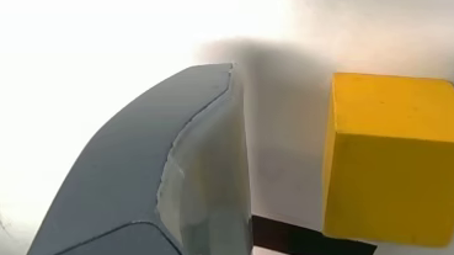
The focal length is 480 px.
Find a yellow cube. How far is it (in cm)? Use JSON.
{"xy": [404, 143], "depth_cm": 13.5}
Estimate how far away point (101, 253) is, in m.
0.071
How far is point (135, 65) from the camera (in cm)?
18.2
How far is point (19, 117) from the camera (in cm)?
20.4
